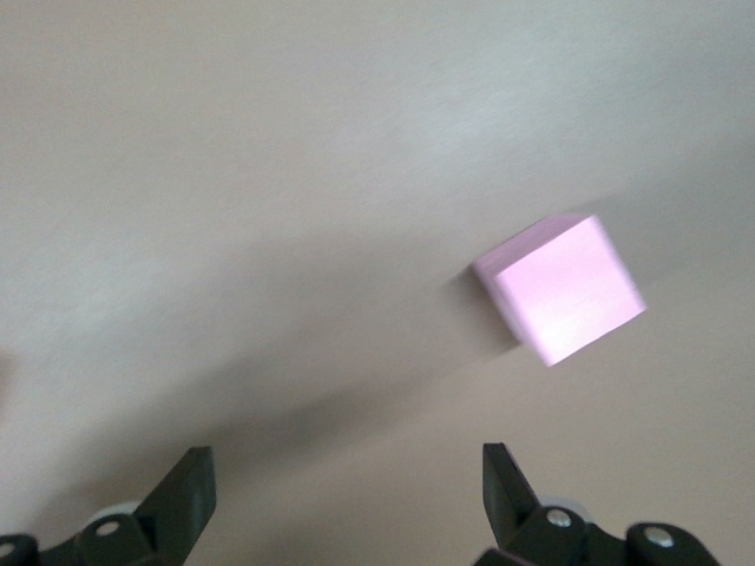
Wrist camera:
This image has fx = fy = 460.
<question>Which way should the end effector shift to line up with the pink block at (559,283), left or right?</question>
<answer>I'm going with right.</answer>
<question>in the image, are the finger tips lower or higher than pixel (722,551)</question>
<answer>The finger tips are higher in the image.</answer>
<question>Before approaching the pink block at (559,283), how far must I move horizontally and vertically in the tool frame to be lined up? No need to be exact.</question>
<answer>The gripper should go 0.11 m right and 0.05 m up.</answer>
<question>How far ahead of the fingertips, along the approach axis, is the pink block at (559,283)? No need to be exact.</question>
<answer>0.09 m forward.</answer>
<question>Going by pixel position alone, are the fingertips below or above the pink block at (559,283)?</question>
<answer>The fingertips appear below the pink block at (559,283) in the image.</answer>
